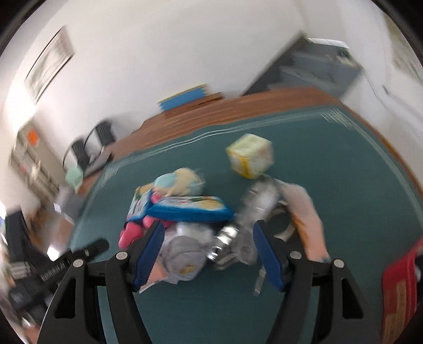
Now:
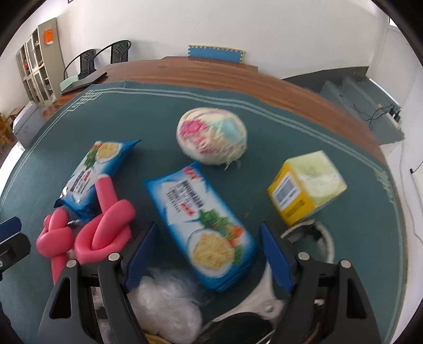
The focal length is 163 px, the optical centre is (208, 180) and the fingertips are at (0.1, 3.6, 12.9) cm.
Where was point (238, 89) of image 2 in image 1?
[204, 124]
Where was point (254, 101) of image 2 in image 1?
[216, 127]
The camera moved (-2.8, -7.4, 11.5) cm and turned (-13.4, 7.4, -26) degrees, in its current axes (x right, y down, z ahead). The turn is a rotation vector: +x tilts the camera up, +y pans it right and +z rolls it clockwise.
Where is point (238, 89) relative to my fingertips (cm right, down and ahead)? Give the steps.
In image 1: (204, 124)
Lens distortion: too large to triangulate
Estimated depth ≈ 26.4 cm
Right of the camera ≈ 5.7 cm
Down from the camera ≈ -17.0 cm
Offset = (right, down, depth) − fingertips = (5.7, -17.0, 26.4) − (0.1, 3.6, 12.9) = (5.6, -20.6, 13.5) cm
Is that point where the fingertips would close? no
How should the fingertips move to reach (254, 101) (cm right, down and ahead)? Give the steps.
In image 1: (216, 127)
Lens distortion: too large to triangulate
Estimated depth ≈ 23.8 cm
Right of the camera ≈ 7.7 cm
Down from the camera ≈ -13.1 cm
Offset = (right, down, depth) − fingertips = (7.7, -13.1, 23.8) − (0.1, 3.6, 12.9) = (7.6, -16.7, 10.9) cm
Is that point where the fingertips would close? no
